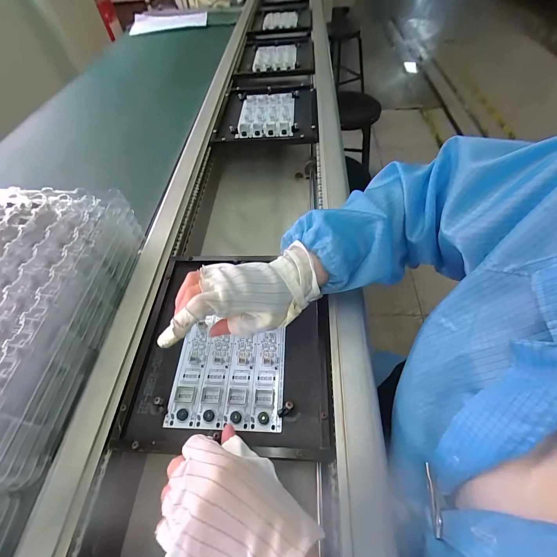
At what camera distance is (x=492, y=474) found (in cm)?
21.7

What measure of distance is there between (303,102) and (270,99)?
0.088 meters

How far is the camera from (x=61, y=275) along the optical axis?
13.65 inches

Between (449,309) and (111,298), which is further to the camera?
(111,298)

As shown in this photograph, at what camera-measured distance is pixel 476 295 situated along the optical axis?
0.255m

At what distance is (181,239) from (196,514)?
39.0 centimetres

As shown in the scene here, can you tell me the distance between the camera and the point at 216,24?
1.343m

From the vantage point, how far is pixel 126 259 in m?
0.430

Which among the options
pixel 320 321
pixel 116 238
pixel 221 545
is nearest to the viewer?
pixel 221 545

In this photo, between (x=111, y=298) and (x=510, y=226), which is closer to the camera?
(x=510, y=226)

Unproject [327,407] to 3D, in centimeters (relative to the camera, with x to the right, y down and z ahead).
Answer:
(5.5, 14.4, 33.1)

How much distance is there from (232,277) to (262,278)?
3.1cm

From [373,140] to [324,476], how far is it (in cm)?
203.1

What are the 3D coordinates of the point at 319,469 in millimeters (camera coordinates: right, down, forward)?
(41, 190, 294)

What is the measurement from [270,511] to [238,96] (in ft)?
2.875

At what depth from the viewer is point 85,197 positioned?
0.406 metres

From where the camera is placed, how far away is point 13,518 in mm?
274

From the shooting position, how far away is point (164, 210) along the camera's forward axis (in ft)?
1.576

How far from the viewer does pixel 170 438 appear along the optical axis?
31.8 cm

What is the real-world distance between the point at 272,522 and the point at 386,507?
0.491ft

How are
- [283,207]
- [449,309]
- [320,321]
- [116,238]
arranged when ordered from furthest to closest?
1. [283,207]
2. [116,238]
3. [320,321]
4. [449,309]

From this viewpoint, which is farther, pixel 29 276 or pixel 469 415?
pixel 29 276

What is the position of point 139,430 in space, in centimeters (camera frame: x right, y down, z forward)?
(-15.1, 16.6, 32.2)
